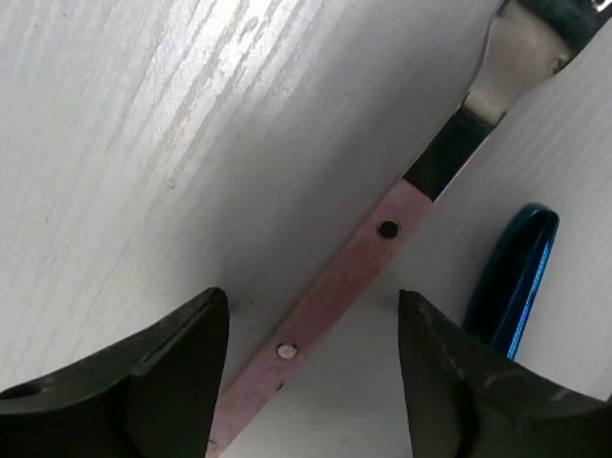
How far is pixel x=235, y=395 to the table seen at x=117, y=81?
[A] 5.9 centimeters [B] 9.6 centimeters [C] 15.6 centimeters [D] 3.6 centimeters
B
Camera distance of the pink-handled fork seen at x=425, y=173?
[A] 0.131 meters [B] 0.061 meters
A
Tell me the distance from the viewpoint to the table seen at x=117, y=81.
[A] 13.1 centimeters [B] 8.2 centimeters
A
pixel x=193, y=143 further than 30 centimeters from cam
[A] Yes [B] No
B
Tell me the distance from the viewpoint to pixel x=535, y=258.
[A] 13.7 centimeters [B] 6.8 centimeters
A
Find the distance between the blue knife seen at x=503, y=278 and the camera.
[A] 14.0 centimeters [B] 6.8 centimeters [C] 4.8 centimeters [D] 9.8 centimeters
A
